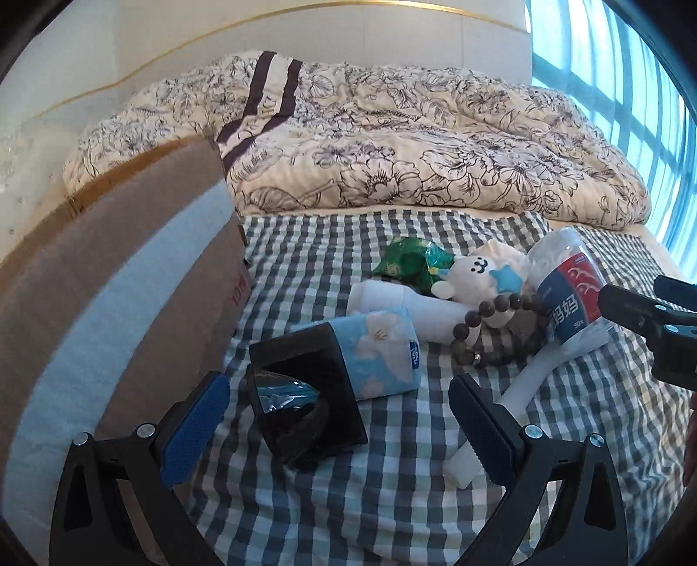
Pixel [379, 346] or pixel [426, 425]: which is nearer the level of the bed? It's pixel [426, 425].
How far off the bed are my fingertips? I'd estimate 1.7 inches.
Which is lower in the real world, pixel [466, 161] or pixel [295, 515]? It's pixel [295, 515].
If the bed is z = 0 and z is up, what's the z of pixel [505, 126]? Its height is 4.7 inches.
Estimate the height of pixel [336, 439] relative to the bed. It's 1.0 inches up.
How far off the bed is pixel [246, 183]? Its height is 1.7 inches.
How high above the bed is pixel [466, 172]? It's 2.2 inches up.
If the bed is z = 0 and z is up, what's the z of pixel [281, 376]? Its height is 2.1 inches.
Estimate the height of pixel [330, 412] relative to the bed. It's 1.5 inches up.
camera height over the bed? It's 6.2 inches up.
